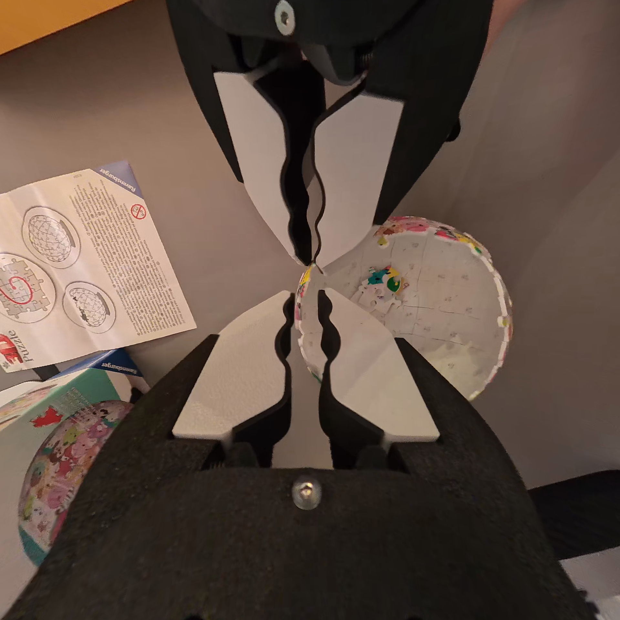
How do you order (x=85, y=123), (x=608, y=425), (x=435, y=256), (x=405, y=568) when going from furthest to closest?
(x=608, y=425) > (x=85, y=123) > (x=435, y=256) > (x=405, y=568)

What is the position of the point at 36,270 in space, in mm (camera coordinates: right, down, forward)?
(-244, -35, 232)

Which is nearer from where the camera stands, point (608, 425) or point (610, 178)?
point (610, 178)

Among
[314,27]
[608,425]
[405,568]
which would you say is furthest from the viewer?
[608,425]

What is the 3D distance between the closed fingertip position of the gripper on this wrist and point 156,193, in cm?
16.7

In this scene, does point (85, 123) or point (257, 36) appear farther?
point (85, 123)

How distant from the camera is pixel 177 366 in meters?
0.081

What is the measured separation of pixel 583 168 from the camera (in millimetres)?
211

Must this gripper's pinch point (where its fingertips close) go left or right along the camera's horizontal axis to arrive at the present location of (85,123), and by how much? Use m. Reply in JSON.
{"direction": "left", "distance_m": 0.169}

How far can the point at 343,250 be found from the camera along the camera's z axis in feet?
0.396

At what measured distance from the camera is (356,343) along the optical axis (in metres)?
0.092

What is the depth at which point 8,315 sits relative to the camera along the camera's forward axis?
24.3cm

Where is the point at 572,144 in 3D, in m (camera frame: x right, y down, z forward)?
(0.207, -0.130, 0.205)

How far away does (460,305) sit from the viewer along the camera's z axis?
0.544 ft

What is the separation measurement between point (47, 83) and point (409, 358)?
30.4 cm

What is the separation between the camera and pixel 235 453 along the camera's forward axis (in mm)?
58

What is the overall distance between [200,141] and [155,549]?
0.787 feet

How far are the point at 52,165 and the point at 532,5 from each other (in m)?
0.367

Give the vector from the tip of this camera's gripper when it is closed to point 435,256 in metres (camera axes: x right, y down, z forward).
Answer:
(0.079, -0.025, 0.018)

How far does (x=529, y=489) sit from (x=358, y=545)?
1.445 feet

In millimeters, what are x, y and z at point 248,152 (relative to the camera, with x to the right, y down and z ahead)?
(-25, -63, 105)

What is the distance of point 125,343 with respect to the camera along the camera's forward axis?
0.828ft

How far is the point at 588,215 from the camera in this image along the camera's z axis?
0.223m

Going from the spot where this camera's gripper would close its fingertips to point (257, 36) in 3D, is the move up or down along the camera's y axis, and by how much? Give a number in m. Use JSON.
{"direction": "up", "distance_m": 0.069}

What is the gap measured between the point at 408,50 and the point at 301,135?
0.047m

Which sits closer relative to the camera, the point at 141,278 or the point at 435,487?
the point at 435,487

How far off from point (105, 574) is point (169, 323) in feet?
0.776
